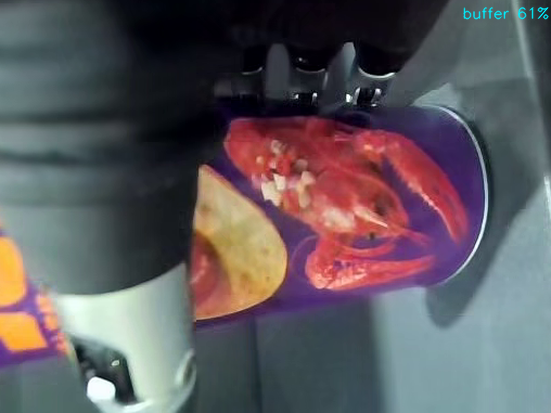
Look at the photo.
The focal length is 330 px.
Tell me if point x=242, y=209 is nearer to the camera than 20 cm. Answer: Yes.
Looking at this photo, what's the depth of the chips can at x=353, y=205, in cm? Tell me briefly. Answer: Roughly 10.9 cm from the viewpoint.
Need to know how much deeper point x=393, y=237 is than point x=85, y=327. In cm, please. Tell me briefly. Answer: Around 5.1 cm, I think.
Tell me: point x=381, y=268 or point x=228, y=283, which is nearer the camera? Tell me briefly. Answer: Point x=228, y=283, by the look of it.
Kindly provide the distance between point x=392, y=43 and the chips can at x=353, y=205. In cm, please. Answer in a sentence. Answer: My estimate is 4.7 cm.
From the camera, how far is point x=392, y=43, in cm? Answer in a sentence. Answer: The camera is 8.7 cm from point x=392, y=43.
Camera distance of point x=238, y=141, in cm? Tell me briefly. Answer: Around 9.8 cm.
